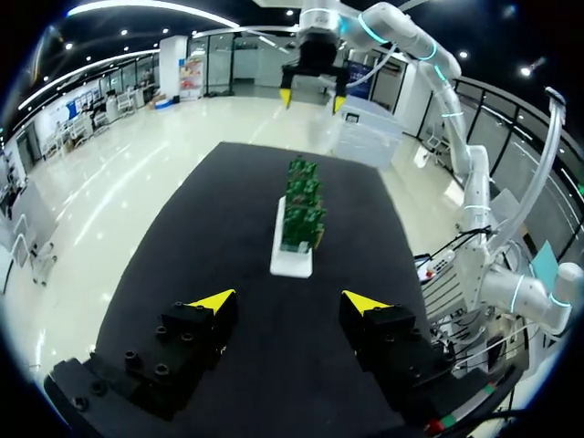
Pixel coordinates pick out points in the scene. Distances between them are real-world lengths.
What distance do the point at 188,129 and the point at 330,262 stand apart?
346.4 cm

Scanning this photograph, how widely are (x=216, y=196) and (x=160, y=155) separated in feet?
7.898

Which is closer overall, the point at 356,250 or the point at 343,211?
the point at 356,250

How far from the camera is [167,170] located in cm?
184.0

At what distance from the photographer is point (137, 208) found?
1.386m

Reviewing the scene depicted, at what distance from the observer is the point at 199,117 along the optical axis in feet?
10.529

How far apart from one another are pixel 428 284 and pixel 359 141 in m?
2.016

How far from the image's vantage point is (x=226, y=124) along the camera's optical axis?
290.9cm

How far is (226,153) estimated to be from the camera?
67.7 cm

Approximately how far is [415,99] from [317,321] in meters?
5.857

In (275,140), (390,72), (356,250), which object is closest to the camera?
(356,250)

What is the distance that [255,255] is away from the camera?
0.389m

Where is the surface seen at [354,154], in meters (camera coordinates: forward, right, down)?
(2.318, 0.790, -0.881)

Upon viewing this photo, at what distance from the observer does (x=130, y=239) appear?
1.147 m

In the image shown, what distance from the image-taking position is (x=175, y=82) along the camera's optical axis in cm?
369.2

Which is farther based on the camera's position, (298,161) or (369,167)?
(369,167)

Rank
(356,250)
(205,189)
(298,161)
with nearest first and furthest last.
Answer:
(298,161) → (356,250) → (205,189)

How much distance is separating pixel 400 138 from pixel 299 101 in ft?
11.027

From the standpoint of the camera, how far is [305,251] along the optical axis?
14.20 inches

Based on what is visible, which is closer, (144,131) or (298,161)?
(298,161)

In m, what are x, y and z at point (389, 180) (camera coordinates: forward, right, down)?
(2.276, 1.256, -0.553)

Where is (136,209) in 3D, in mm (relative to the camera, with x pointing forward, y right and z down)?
(1374, -1500, -121)

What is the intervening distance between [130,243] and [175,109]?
4509 mm
